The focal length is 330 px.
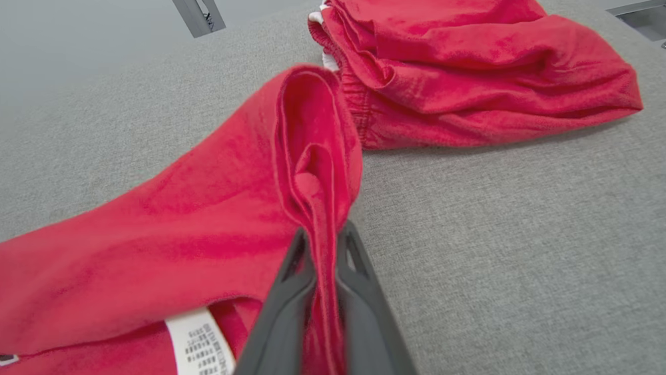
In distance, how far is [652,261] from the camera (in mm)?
147

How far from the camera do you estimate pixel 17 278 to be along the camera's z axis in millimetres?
163

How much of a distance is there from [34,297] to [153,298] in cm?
6.5

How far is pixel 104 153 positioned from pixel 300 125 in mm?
212

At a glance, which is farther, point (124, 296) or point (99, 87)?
point (99, 87)

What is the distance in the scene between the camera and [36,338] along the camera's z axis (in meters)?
0.14

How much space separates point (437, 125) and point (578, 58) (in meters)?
0.08

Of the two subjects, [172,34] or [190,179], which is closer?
[190,179]

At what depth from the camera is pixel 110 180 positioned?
22.8cm

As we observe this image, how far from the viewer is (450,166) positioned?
0.19 metres

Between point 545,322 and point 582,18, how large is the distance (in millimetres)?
238

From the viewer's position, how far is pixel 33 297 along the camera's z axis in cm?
14.5

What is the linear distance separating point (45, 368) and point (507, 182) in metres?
0.25

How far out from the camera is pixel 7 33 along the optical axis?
0.56 metres

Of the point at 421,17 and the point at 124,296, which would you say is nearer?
the point at 124,296

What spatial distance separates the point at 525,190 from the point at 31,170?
362 mm

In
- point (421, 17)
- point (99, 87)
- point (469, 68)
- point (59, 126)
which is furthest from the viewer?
point (99, 87)

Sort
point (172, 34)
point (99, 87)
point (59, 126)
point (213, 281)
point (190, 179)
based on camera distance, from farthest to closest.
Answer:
point (172, 34) → point (99, 87) → point (59, 126) → point (190, 179) → point (213, 281)

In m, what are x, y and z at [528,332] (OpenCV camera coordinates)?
(0.083, 0.062, 0.139)

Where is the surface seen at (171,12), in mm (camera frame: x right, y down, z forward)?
(-298, -322, 601)

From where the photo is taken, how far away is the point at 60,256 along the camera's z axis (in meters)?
0.16

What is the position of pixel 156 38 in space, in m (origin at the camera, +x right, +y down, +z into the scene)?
(-0.342, -0.288, 0.628)

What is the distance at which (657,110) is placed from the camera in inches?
7.65
